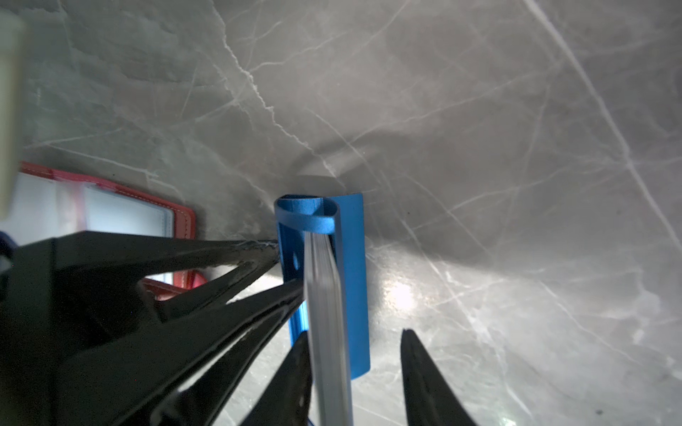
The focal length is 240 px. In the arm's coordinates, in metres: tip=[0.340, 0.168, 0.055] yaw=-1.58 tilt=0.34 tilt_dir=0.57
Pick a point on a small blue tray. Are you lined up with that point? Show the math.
Small blue tray: at (352, 258)
Spot straight below the gripper: (352, 344)
Offset right in the picture ≈ -0.007 m
Offset up in the picture ≈ 0.020 m
Picture right, in the arm's axes = (cos(yaw), sin(yaw)) = (cos(-1.58), sin(-1.58)) = (-0.009, -1.000)
Picture up, in the arm's axes = (-sin(yaw), cos(yaw)) = (1.000, -0.009)
Move = offset right × picture right + offset up × picture up = -0.007 × (-0.009, -1.000) + 0.020 × (1.000, -0.009) = (0.020, 0.007) m
Target = tip + move = (0.340, 0.168) + (0.020, 0.007) = (0.360, 0.175) m
Distance to move = √(0.020² + 0.007²) = 0.021 m
Lined up (within 0.02 m)? 0.021 ≥ 0.02, so no
